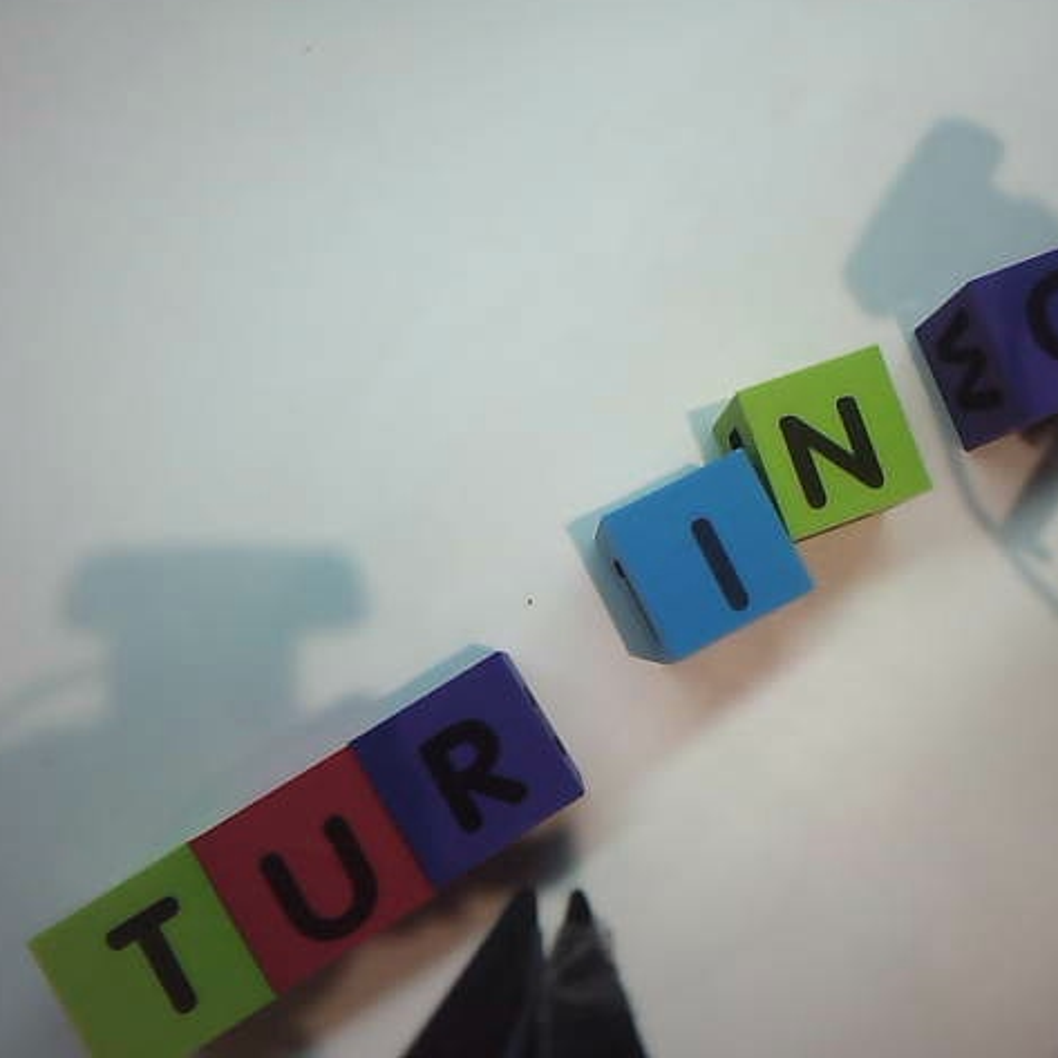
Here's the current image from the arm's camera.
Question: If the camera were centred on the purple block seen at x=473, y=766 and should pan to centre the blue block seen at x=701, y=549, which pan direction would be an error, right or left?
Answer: Left

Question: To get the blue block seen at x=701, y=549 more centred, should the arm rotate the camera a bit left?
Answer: No

